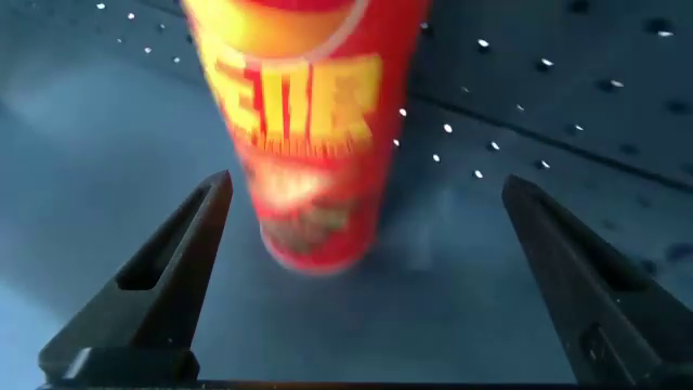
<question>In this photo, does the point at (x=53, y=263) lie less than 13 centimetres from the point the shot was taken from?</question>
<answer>no</answer>
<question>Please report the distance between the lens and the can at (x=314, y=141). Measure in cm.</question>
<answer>11.0 centimetres</answer>
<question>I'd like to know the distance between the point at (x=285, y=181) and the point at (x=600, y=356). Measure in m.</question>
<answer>0.102 metres</answer>
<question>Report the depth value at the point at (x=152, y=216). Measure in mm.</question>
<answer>214 millimetres</answer>
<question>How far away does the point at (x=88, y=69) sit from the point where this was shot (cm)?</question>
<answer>27.8 centimetres</answer>
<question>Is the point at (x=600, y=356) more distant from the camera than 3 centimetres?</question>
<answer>yes</answer>
